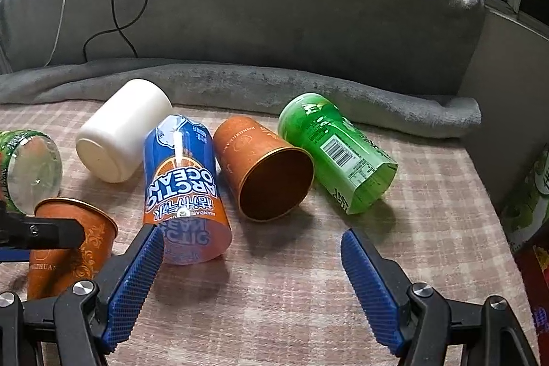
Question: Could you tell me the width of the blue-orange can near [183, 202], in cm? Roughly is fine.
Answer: 5 centimetres.

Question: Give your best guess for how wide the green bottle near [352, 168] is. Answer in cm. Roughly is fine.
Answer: 5 centimetres.

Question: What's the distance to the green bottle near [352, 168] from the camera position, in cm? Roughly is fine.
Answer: 22 centimetres.

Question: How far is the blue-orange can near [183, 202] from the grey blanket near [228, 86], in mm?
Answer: 211 millimetres.

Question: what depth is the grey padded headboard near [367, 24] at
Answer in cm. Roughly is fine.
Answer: 32 centimetres.

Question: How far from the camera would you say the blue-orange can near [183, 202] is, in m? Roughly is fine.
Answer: 0.19 metres.

